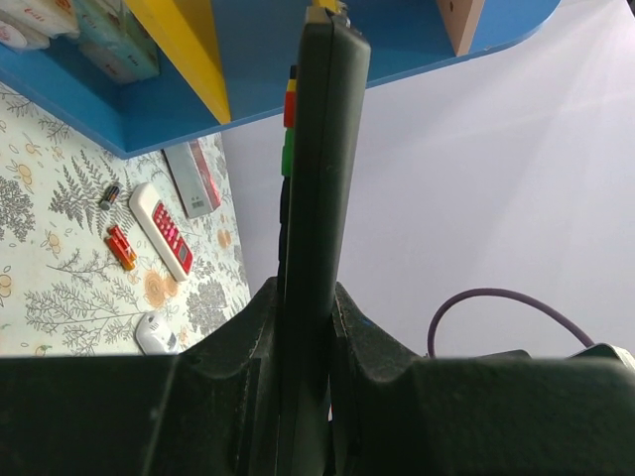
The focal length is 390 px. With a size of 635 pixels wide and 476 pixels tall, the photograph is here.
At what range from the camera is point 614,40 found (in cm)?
82.5

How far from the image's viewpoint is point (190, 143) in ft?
1.874

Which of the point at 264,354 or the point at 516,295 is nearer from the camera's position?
the point at 264,354

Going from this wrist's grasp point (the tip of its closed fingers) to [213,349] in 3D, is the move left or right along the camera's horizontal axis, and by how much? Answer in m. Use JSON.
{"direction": "left", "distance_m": 0.018}

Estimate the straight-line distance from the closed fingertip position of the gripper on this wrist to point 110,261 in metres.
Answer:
0.316

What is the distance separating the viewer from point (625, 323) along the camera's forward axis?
73.3cm

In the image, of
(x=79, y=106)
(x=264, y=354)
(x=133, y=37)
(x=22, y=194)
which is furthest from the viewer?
(x=133, y=37)

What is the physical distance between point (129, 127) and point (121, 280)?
182 mm

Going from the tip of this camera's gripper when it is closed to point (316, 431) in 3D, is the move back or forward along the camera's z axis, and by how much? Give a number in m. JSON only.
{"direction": "back", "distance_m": 0.042}

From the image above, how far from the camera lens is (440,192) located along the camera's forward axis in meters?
0.836

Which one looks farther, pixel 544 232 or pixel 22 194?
pixel 544 232

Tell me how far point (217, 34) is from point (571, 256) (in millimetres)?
757

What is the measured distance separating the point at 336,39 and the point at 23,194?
1.080 feet

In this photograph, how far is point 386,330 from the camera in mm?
811

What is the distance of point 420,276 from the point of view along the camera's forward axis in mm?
816

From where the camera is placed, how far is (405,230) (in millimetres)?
837

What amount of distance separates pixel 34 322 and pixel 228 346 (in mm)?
280

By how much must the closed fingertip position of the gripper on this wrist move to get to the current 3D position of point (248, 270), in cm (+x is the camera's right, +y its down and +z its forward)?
(-13.7, 4.7, 73.5)

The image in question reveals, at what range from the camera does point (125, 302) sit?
40.1 centimetres

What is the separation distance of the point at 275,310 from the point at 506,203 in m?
0.822

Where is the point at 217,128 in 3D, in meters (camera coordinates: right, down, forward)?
(-0.104, -0.128, 0.438)

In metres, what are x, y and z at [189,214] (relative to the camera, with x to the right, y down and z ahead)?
(-0.186, -0.041, 0.598)

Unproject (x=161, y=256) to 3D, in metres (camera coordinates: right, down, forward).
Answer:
(-0.188, 0.019, 0.491)

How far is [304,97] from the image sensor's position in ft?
0.252

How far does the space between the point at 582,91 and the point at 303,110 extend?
3.234ft

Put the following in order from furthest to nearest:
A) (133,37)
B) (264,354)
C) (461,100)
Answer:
1. (461,100)
2. (133,37)
3. (264,354)

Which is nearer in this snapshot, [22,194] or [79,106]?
[22,194]
